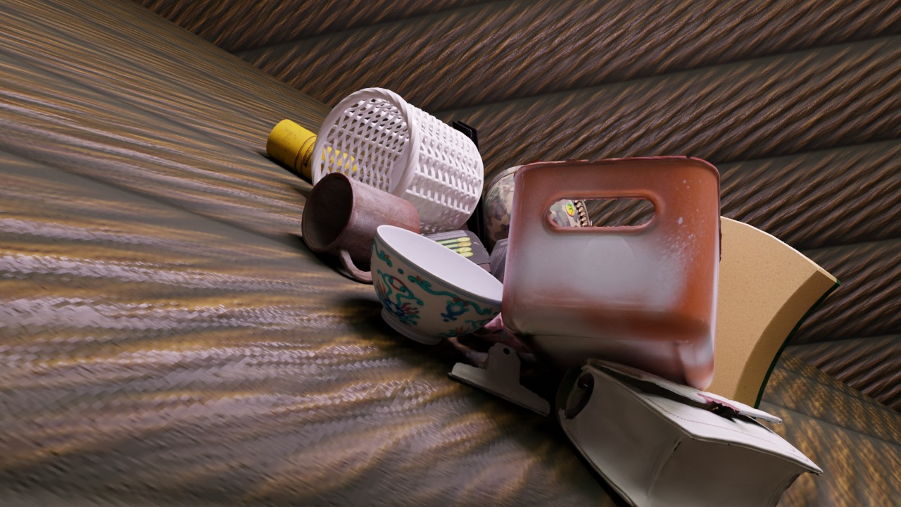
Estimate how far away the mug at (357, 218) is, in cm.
72.6
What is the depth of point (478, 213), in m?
1.11
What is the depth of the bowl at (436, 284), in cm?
62.2
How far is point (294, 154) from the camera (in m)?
1.03
